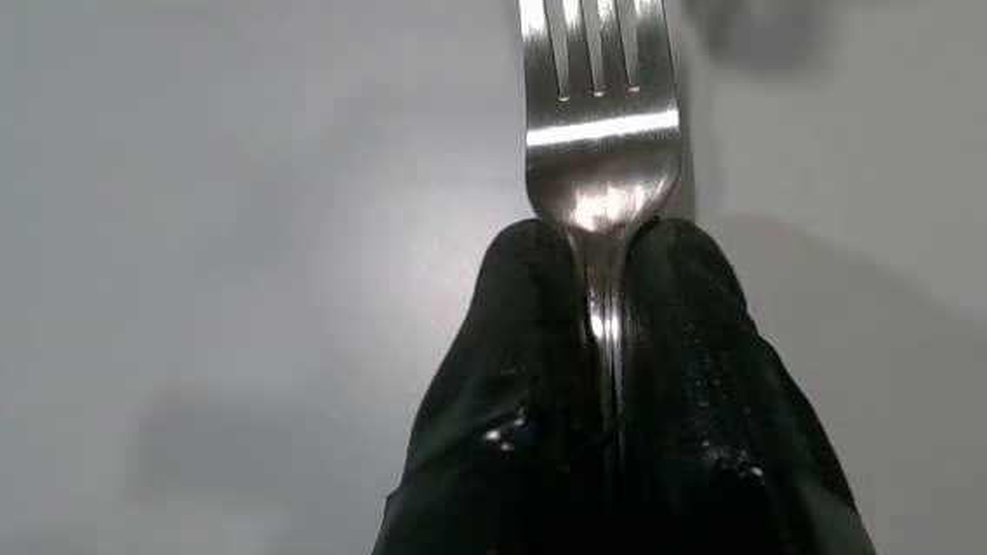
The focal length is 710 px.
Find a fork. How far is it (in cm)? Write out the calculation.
Location: (605, 126)
Opposite edges: (533, 204), (668, 197)
Size in pixels = sqrt((668 - 533)^2 + (204 - 197)^2) = 135 px
True size ≈ 2.0 cm
Depth = focal length * true size / size in pixels = 710 * 2.0 / 135 = 10.5 cm
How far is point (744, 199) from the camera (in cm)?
11.8
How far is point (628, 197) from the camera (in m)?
0.101
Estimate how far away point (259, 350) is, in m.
0.122
